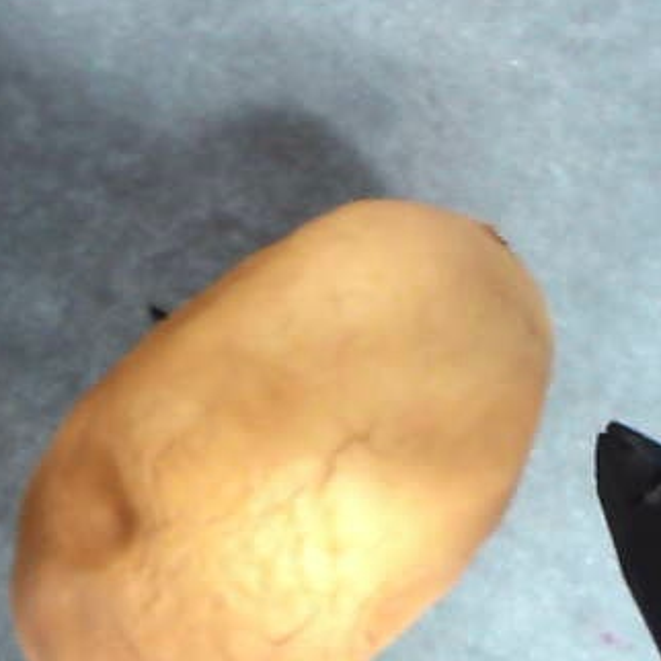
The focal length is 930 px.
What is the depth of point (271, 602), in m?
0.122
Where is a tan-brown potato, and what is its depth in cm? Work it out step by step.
Location: (292, 475)
Edge pixels: (156, 327), (410, 623)
Span in pixels = sqrt((410 - 156)^2 + (623 - 327)^2) = 390 px
Physical span: about 5.4 cm
Distance from the camera = focal length * physical span / span in pixels = 930 * 5.4 / 390 = 12.9 cm
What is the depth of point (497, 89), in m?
0.168
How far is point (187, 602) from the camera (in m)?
0.122
